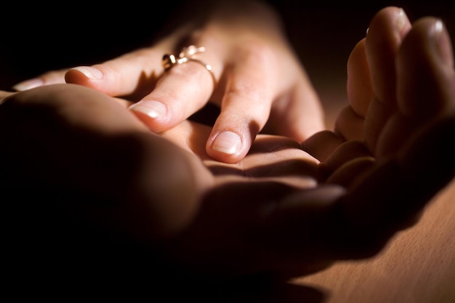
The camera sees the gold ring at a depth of 244 mm.
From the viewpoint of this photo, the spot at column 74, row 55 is 302 mm away.
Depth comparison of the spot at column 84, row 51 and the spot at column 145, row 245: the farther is the spot at column 84, row 51.
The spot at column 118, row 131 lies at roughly 160 mm from the camera.
